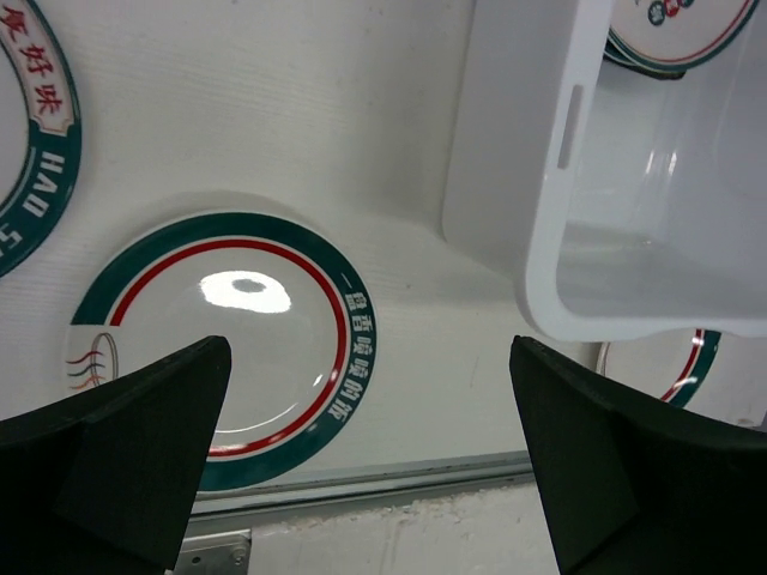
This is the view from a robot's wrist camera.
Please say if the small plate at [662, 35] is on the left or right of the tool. Right.
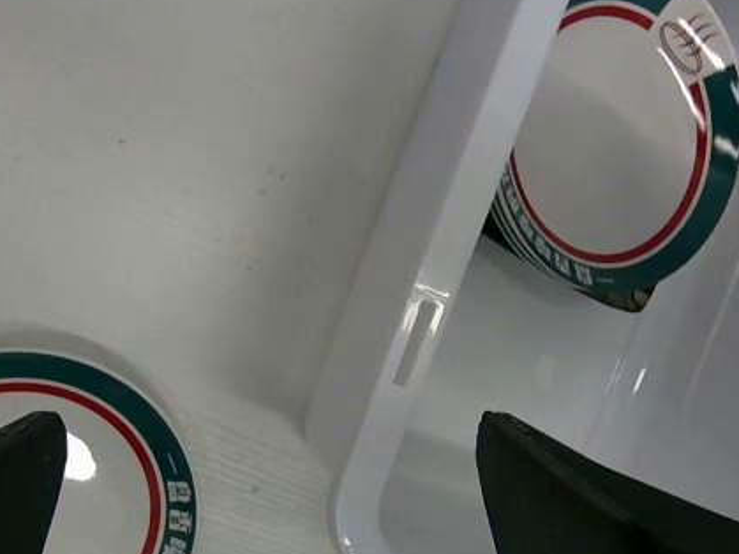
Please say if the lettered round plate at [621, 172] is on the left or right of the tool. Right.
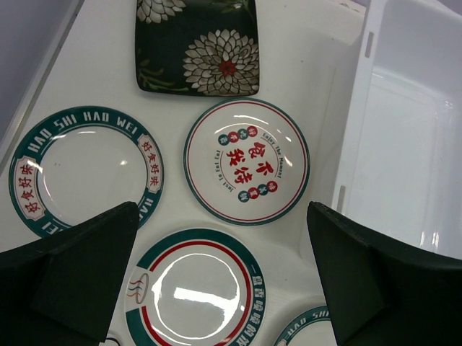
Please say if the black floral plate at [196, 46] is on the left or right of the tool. Left.
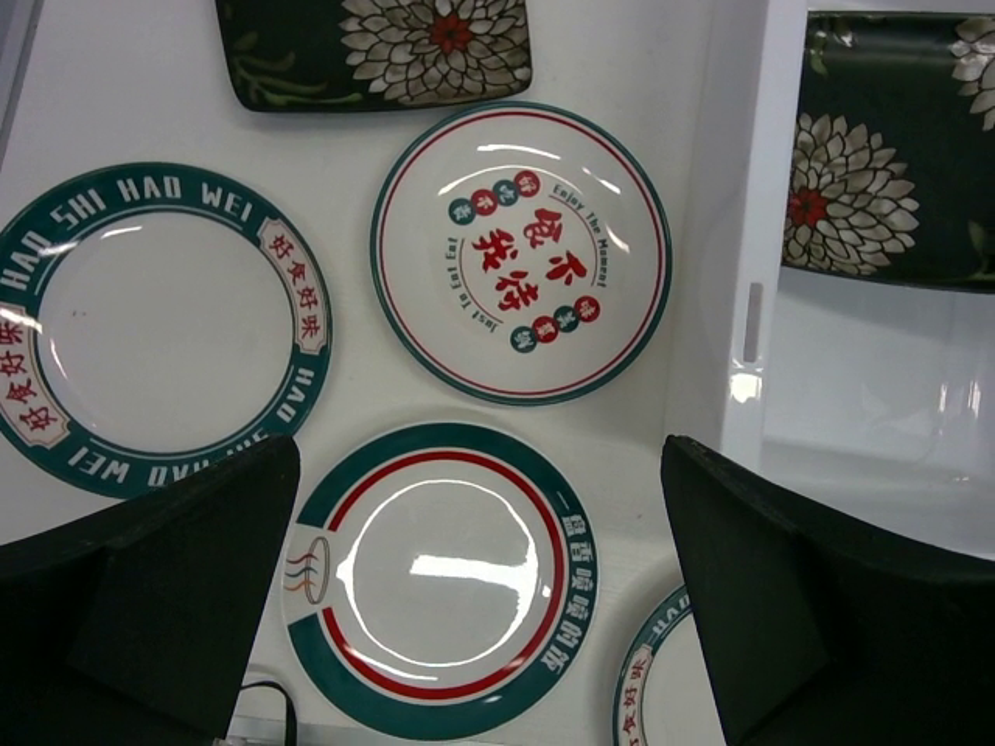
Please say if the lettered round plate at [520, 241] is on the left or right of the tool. Right.
